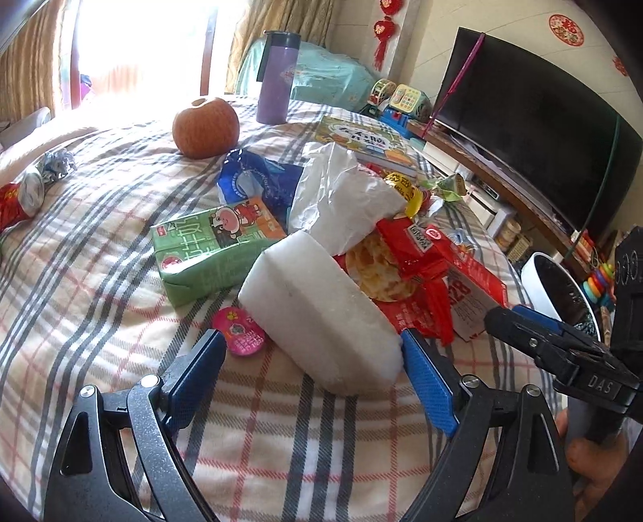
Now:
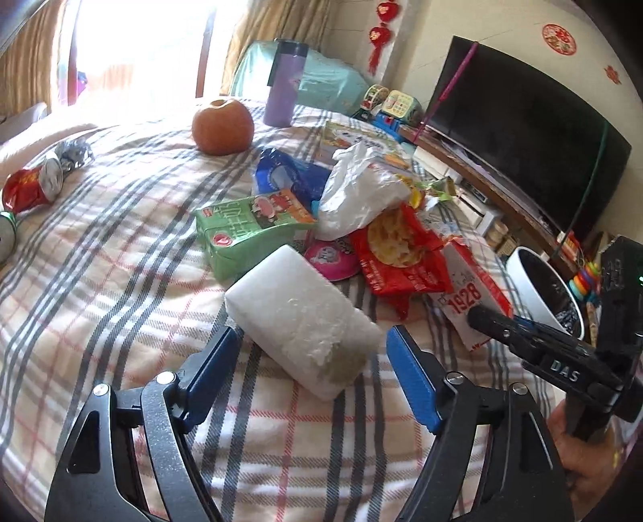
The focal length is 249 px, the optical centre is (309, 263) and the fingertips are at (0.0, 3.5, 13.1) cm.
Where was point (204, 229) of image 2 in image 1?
[155, 250]
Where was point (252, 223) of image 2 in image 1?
[211, 240]
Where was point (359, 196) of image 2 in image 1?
[333, 209]
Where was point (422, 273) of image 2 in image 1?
[415, 311]
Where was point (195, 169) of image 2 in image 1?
[171, 175]
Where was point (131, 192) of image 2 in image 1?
[102, 206]
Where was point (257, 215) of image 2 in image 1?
[217, 231]
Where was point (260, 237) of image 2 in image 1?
[217, 258]
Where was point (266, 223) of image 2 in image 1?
[227, 240]
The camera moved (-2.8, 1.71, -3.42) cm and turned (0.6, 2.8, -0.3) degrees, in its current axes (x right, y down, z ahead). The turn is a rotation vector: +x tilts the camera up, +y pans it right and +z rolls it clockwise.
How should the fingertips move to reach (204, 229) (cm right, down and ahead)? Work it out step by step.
In image 1: (155, 250)
Lens distortion: too large to triangulate
Depth by eye ≈ 16.1 cm
Right of the camera ≈ -7.3 cm
Down from the camera ≈ -2.4 cm
Offset = (right, down, depth) − fingertips = (-7.3, -2.4, 16.1) − (0.0, 3.5, 13.1) = (-7.3, -5.9, 3.0) cm
Would closing now pinch that exact spot? no
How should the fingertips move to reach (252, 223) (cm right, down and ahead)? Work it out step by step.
In image 1: (211, 240)
Lens distortion: too large to triangulate
Depth by eye ≈ 18.1 cm
Right of the camera ≈ -4.2 cm
Down from the camera ≈ -3.1 cm
Offset = (right, down, depth) − fingertips = (-4.2, -3.1, 18.1) − (0.0, 3.5, 13.1) = (-4.2, -6.6, 5.0) cm
Would closing now pinch that exact spot? no
